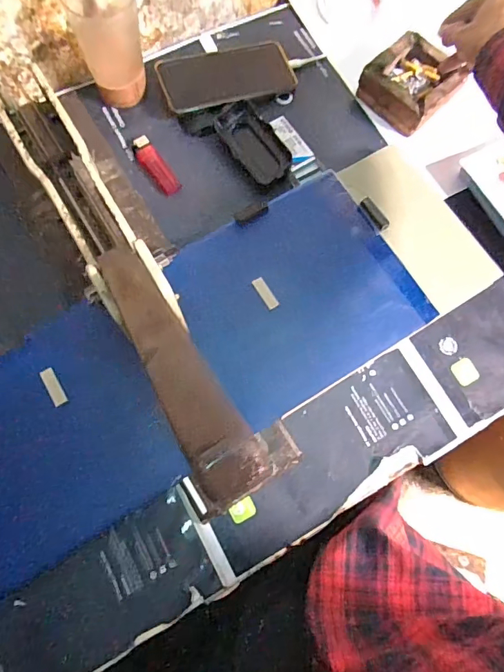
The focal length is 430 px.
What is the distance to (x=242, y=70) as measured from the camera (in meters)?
0.553

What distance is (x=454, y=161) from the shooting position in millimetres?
535

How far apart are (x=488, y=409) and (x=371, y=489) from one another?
0.158m

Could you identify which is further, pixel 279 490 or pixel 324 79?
pixel 324 79

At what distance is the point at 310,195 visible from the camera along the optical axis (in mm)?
500

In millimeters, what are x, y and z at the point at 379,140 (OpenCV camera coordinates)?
(167, -254, 561)

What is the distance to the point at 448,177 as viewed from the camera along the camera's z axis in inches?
21.20

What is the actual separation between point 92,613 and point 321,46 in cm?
72.9

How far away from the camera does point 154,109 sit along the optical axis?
0.548 meters

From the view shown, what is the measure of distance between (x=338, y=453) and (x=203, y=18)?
595 millimetres

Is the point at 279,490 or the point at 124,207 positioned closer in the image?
the point at 279,490

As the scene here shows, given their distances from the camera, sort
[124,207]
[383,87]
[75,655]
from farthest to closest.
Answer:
[383,87], [124,207], [75,655]

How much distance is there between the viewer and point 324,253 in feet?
1.605

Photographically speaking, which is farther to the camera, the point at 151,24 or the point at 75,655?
the point at 151,24

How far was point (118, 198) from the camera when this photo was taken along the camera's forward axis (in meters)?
0.480

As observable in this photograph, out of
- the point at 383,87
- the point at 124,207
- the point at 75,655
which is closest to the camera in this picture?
the point at 75,655

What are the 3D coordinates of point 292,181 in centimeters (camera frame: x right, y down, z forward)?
(4.9, -18.5, 51.7)

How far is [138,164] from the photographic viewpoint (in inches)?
20.80

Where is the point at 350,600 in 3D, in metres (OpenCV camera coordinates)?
(0.086, 0.231, 0.375)

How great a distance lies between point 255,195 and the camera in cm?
51.4

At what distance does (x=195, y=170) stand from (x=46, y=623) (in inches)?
19.61

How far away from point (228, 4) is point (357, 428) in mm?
583

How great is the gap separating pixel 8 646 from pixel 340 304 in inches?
17.87
